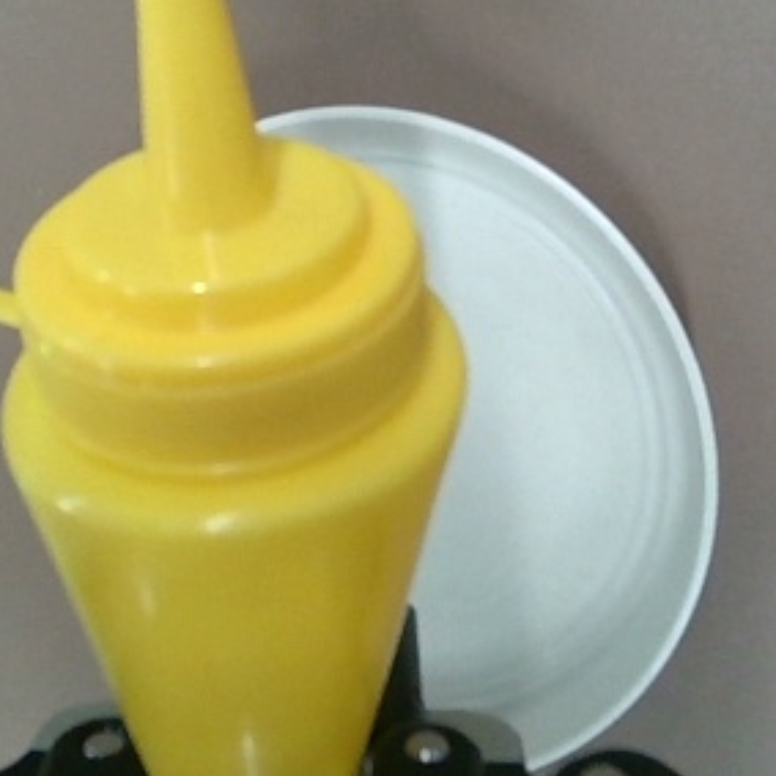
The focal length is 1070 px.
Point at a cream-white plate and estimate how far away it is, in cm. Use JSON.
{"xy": [568, 549], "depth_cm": 30.7}
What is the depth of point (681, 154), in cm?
28.3
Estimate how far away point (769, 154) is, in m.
0.276
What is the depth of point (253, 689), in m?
0.100
